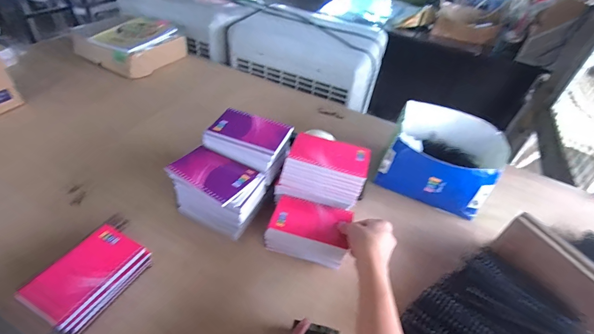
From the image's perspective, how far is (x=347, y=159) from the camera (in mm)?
518

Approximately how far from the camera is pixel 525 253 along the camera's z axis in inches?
20.11

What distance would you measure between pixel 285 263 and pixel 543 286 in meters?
0.418

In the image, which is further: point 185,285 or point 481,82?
point 481,82

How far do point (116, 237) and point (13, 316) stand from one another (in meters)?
0.182

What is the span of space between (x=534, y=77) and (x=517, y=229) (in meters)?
2.111

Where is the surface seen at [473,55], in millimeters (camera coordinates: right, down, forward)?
(1246, -786, 2167)

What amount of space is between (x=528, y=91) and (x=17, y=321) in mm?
2776

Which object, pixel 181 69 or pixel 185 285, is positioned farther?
pixel 181 69

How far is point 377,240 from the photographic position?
41.8 centimetres

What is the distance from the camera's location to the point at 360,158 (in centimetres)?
52.0

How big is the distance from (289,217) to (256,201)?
69mm

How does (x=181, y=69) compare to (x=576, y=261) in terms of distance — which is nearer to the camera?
(x=576, y=261)

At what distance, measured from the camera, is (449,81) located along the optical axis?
238.7 centimetres

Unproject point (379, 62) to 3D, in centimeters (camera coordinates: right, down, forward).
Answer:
(31.6, -40.0, 117.2)

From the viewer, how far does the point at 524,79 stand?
2.117 meters

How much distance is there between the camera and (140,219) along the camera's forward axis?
0.605 m

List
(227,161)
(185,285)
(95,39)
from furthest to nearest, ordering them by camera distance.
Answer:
(95,39) → (227,161) → (185,285)

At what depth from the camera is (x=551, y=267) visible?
1.588 feet

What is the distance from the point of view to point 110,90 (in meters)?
0.882

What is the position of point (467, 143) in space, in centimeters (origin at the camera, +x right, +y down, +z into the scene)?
(41.6, -5.7, 74.8)

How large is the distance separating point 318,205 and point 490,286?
11.49 inches

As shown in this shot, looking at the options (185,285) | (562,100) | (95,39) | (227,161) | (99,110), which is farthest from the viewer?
(562,100)
